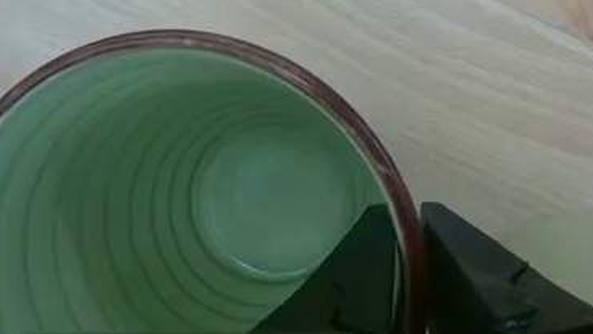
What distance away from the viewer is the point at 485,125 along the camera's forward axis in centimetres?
17.9

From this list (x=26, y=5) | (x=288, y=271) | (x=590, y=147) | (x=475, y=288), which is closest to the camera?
(x=475, y=288)

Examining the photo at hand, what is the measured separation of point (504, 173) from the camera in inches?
7.13

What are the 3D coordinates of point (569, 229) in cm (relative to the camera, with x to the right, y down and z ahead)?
(9.8, 2.3, 18.1)

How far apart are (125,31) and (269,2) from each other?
0.06 m

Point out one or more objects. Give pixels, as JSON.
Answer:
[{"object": "green mug", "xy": [152, 228]}]

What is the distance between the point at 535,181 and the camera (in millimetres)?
179

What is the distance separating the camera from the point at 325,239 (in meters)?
0.15

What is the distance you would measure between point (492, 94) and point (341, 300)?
0.437 ft

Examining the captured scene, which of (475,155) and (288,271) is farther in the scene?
(475,155)

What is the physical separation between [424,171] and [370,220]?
9.8 centimetres

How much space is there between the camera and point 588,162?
174mm

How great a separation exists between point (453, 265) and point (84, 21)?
0.571 feet

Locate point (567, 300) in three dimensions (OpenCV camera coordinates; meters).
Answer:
(0.034, 0.017, 0.063)

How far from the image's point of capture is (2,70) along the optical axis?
8.31 inches

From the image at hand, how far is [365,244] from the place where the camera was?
0.09 metres

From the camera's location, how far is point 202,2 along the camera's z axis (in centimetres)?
19.1

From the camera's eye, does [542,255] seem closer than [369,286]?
No
